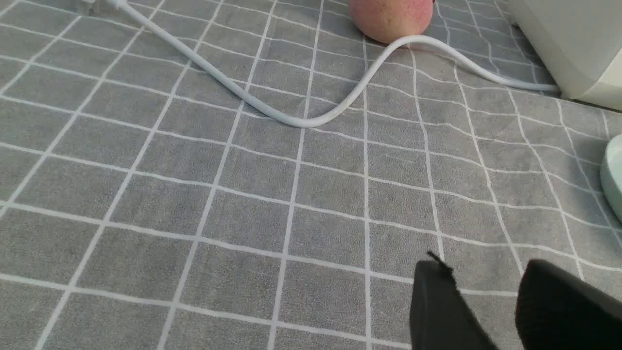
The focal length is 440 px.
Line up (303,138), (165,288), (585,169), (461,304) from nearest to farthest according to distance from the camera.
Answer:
(461,304)
(165,288)
(303,138)
(585,169)

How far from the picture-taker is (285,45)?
377 mm

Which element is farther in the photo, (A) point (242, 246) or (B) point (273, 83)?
(B) point (273, 83)

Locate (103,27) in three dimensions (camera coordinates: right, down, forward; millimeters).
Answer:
(-152, -111, 319)

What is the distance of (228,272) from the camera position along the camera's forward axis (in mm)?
209

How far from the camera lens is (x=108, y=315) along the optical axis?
18.0 cm

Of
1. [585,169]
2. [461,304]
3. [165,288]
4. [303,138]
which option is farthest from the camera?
[585,169]

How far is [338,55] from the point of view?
15.54 inches

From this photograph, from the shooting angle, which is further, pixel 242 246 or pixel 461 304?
pixel 242 246

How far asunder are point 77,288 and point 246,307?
0.233 feet

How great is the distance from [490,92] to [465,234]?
197mm

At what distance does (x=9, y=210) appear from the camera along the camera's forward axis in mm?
200

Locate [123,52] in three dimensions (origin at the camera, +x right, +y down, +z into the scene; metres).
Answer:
(-0.132, -0.089, 0.305)

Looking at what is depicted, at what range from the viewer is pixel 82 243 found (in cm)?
19.9

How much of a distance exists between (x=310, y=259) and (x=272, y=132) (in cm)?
9.9

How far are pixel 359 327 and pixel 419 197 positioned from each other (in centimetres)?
10.8

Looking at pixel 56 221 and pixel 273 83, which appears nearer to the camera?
pixel 56 221

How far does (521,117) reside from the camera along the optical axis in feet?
1.308

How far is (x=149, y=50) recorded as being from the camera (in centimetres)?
31.5

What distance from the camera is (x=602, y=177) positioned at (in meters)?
0.341

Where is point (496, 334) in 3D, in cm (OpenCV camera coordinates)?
(9.4, 7.9, 22.7)

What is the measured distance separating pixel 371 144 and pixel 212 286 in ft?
0.522

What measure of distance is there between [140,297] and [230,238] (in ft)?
0.167
